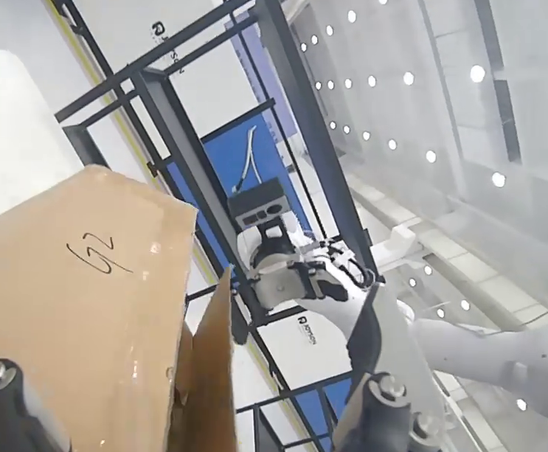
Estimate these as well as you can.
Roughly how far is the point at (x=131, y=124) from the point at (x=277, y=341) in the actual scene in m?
2.61

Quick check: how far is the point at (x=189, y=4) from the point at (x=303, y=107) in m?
2.37

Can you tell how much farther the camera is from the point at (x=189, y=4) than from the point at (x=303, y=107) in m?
1.81

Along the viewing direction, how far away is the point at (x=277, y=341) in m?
3.81

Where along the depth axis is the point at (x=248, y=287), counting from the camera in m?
0.42

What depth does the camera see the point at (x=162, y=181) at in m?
3.10

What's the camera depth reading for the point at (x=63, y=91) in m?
2.11

